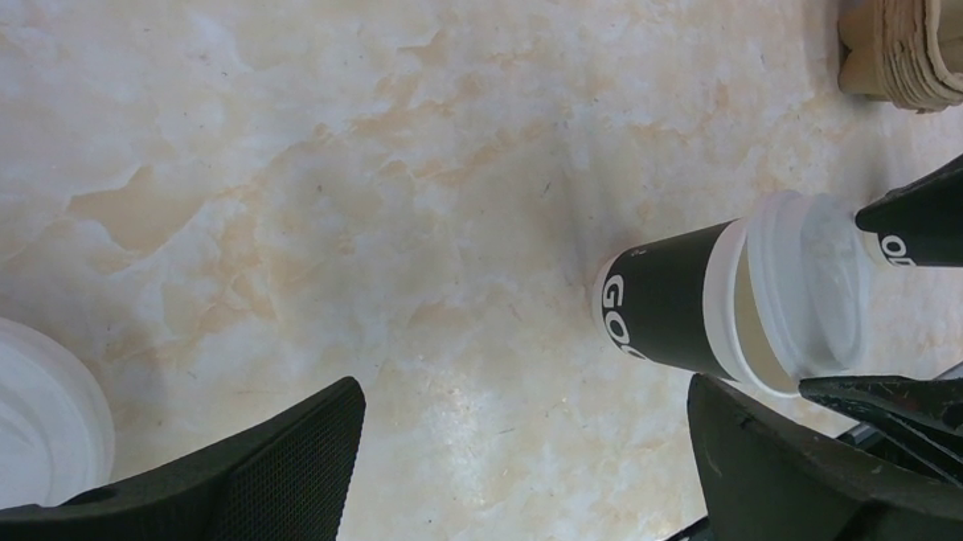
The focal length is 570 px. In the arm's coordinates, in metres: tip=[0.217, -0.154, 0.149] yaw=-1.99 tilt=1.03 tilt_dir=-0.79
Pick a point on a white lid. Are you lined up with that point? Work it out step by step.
White lid: pixel (35, 430)
Spot straight below the gripper: (371, 368)
Error right in the image ≈ -0.115 m
Error up in the image ≈ -0.015 m
Image right, in the arm's axes = (cos(yaw), sin(yaw)) = (cos(-1.99), sin(-1.99)) = (-0.407, -0.913)
Image up, in the arm's axes = (-sin(yaw), cos(yaw)) = (0.913, -0.407)
Move = error right × image right + error up × image up = -0.115 × (-0.407, -0.913) + (-0.015) × (0.913, -0.407) = (0.033, 0.111) m
Goal = tip + move = (0.217, -0.154) + (0.033, 0.111) = (0.250, -0.043) m
Distance to move = √(0.033² + 0.111²) = 0.116 m
Lined up (within 0.02 m)? 0.116 ≥ 0.02, so no
